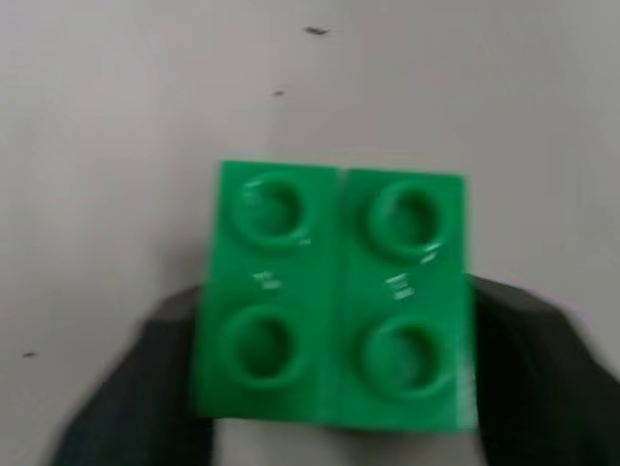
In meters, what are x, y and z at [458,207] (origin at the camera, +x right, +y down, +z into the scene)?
(0.021, -0.004, 0.082)

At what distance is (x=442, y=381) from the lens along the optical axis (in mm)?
74

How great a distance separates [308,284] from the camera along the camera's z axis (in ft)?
0.258

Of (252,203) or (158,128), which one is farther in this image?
(158,128)

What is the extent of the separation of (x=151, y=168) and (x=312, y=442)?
6.3cm

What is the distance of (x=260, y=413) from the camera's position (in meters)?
0.073

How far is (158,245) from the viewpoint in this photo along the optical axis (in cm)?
11.1

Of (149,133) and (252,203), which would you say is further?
(149,133)

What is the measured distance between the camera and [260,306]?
0.075 metres

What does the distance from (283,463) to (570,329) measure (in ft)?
0.171

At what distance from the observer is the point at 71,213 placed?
11.3cm

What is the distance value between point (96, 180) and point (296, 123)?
43 millimetres

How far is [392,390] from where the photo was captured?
2.90 inches

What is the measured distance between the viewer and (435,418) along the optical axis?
0.244 feet

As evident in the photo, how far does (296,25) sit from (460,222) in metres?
0.069

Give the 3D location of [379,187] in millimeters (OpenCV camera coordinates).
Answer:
(10, -6, 82)

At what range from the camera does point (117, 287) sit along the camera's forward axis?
0.107 metres

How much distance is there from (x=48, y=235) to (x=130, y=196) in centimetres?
1.8

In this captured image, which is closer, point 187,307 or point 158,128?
point 187,307

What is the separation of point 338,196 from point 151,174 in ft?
0.164

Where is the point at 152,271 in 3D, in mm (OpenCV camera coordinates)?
(-30, 7, 109)
